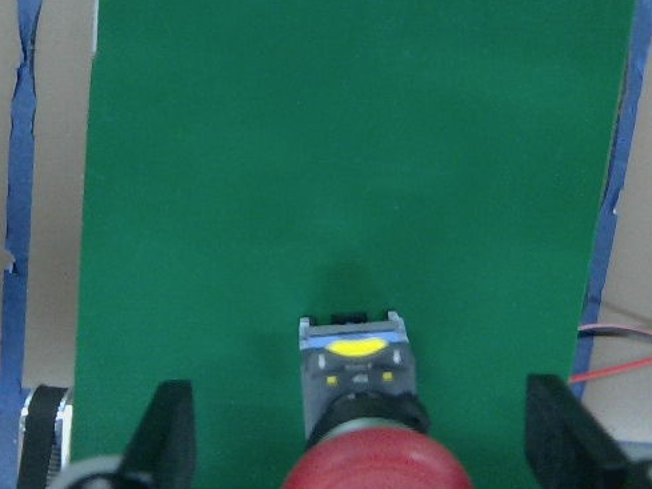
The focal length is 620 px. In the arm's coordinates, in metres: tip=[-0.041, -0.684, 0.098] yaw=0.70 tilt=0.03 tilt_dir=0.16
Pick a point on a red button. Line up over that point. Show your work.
Red button: at (375, 460)
Where the gripper would land: (357, 402)
Gap right in the picture ≈ 0.002 m
Gap up in the picture ≈ -0.001 m
Picture right, in the arm's axes = (cos(yaw), sin(yaw)) = (cos(0.70), sin(0.70)) = (0.765, 0.644)
Picture up, in the arm's axes = (-sin(yaw), cos(yaw)) = (-0.644, 0.765)
Move = gap right × picture right + gap up × picture up = 0.002 × (0.765, 0.644) + (-0.001) × (-0.644, 0.765) = (0.002, 0.001) m
Goal = tip + move = (-0.041, -0.684) + (0.002, 0.001) = (-0.039, -0.683) m
Distance to move = √(0.002² + 0.001²) = 0.002 m
Lined up to begin with (within 0.02 m)? 0.002 < 0.02, so yes
